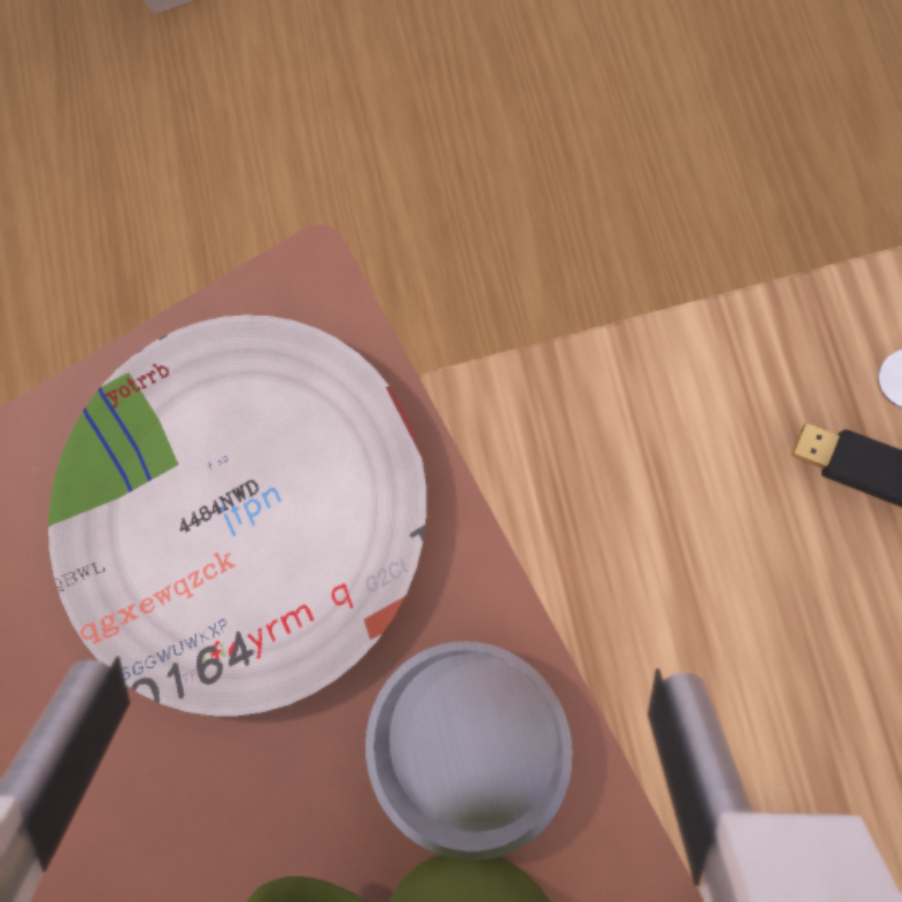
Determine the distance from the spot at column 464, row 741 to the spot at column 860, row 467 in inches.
6.6 inches
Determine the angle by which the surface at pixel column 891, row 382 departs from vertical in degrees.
89°
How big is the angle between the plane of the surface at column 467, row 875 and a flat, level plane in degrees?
90°
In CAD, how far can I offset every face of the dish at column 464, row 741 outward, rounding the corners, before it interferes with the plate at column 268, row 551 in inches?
0.5 inches
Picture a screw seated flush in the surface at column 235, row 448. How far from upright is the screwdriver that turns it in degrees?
0°
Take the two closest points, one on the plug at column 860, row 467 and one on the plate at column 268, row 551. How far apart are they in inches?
5.2 inches
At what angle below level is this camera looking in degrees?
77°
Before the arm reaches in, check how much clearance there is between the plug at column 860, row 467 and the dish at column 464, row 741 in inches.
4.6 inches
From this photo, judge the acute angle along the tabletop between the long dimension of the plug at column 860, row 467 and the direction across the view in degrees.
25°
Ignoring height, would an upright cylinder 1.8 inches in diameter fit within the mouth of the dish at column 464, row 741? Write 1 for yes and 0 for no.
1
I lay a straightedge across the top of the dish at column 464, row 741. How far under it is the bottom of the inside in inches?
0.5 inches
